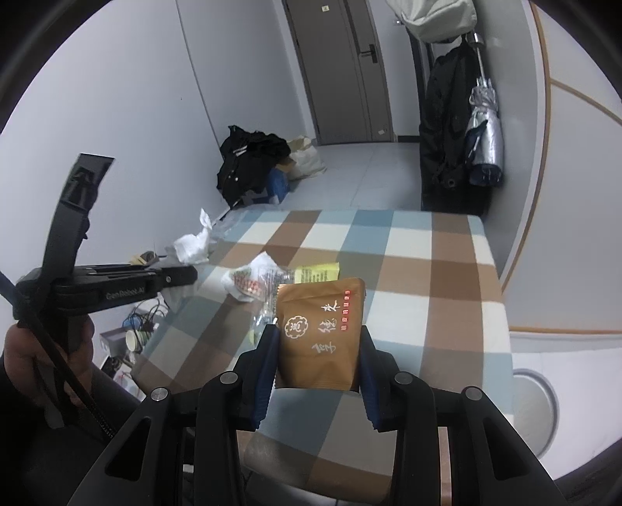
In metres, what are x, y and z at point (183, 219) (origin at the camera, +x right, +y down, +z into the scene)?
(-0.689, -0.252, 1.077)

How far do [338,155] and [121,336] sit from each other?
6.911 ft

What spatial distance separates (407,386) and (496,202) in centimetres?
50.2

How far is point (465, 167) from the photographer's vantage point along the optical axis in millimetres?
385

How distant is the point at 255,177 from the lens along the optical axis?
3.781ft

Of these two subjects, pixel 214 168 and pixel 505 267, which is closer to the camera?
pixel 505 267

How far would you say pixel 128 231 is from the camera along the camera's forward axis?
795mm

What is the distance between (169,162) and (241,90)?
0.825 meters

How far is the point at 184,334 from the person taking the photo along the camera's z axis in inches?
10.74

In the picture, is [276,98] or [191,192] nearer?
[191,192]

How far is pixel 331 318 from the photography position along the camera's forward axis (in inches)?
4.11

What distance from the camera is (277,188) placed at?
4.603ft

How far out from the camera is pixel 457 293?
0.234m

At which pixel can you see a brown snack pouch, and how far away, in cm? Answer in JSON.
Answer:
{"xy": [321, 331], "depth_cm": 10.3}

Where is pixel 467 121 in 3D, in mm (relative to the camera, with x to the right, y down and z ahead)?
(290, -285, 330)

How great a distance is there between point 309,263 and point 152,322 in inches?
29.32

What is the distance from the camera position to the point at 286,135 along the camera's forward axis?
1.930m
